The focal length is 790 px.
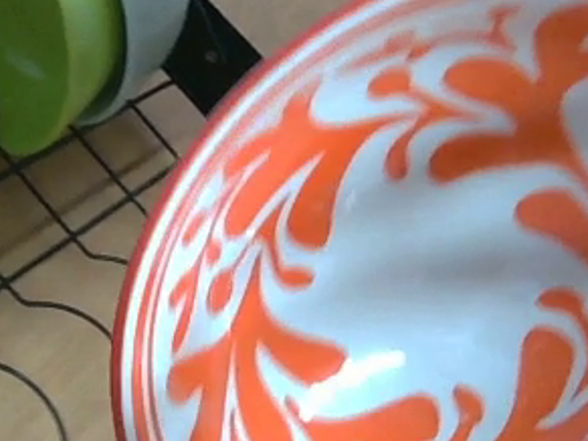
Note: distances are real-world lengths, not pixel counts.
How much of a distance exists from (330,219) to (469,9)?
0.134ft

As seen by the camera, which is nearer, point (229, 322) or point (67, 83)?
point (229, 322)

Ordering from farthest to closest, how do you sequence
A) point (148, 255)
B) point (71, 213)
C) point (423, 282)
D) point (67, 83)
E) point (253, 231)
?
1. point (71, 213)
2. point (67, 83)
3. point (423, 282)
4. point (253, 231)
5. point (148, 255)

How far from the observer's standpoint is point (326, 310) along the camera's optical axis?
0.14 m

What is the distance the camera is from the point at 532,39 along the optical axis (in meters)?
0.12

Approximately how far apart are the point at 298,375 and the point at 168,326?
0.121 ft

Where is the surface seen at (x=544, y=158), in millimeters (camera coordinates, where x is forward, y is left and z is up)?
(136, -41, 10)

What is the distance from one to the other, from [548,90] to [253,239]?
0.05m

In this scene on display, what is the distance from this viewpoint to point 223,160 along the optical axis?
104 millimetres

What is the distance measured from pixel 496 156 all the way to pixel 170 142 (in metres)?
0.28

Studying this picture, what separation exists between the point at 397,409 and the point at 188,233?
0.201 ft

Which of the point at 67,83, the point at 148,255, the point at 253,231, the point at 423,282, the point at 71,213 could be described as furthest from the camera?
the point at 71,213

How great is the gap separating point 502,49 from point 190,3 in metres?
0.25

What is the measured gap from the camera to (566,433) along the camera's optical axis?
15.1 centimetres

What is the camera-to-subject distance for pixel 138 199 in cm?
36.6

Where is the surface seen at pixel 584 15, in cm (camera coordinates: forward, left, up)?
(11.2, -3.9, 2.8)

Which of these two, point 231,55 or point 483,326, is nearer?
point 483,326

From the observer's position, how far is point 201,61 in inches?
14.37

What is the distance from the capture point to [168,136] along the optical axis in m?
0.39

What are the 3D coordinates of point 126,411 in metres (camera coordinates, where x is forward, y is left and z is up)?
(0.106, 0.023, -0.026)

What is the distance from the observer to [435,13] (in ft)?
0.34

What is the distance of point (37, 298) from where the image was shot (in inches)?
12.31

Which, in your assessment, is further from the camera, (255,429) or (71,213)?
(71,213)
